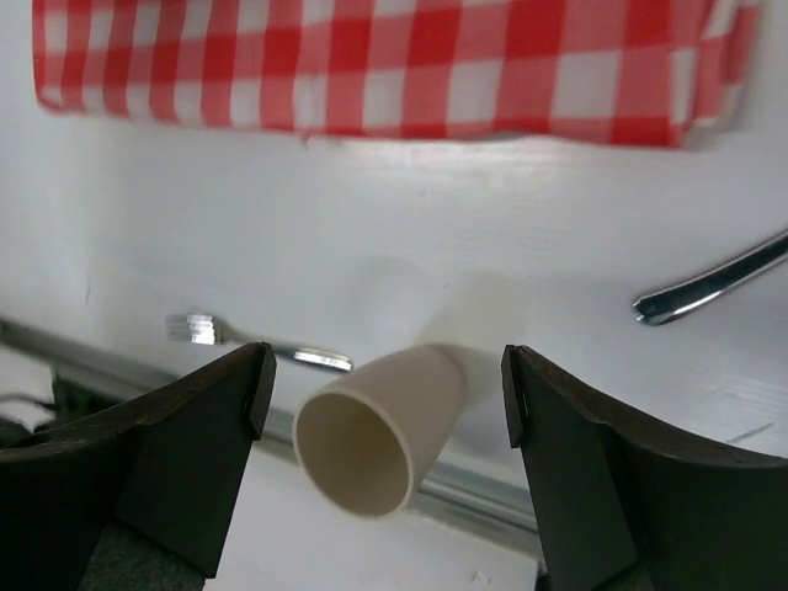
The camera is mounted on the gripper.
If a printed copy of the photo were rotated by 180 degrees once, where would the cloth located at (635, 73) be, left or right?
left
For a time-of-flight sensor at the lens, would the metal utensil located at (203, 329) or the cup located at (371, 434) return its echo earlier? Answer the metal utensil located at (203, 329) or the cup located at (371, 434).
the cup
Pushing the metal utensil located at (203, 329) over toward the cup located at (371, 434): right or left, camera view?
right
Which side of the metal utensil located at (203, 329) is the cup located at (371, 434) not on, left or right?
left
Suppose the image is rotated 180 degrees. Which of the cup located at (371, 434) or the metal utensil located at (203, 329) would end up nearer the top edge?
the cup
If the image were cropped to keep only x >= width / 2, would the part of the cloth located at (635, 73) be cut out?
no
